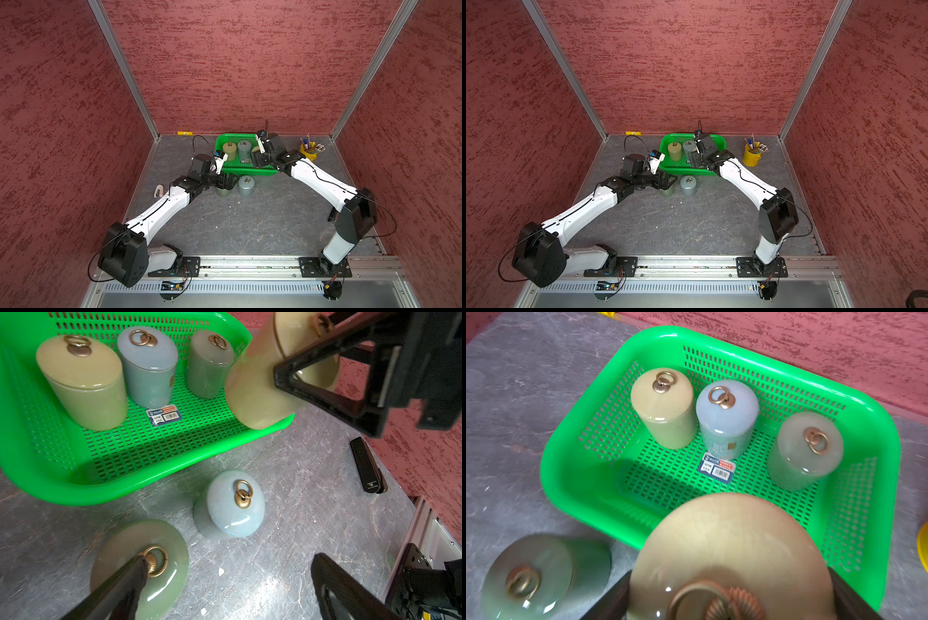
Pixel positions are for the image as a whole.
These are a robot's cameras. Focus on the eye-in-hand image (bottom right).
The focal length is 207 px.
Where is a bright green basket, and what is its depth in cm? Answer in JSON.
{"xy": [563, 474], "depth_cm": 22.8}
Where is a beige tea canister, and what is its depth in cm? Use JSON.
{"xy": [732, 544], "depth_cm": 7.7}
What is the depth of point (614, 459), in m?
0.309
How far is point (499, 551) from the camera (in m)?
0.281
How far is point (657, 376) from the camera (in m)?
0.259
